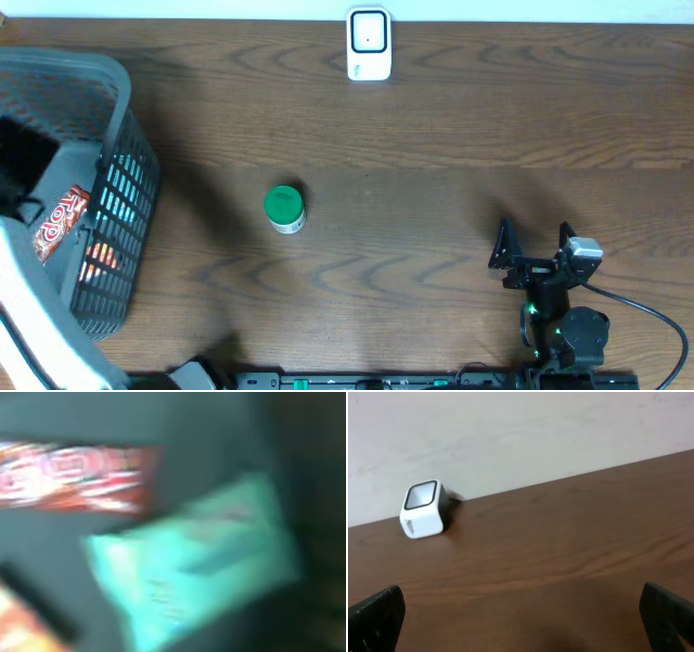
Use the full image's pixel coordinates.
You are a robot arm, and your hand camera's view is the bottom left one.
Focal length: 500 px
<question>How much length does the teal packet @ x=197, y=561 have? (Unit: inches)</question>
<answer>5.5 inches</answer>
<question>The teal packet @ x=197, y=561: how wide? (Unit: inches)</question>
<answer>3.1 inches</answer>
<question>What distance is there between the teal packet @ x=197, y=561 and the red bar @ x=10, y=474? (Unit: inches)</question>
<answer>5.7 inches</answer>
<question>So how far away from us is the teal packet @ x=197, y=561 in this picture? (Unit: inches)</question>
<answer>14.0 inches</answer>
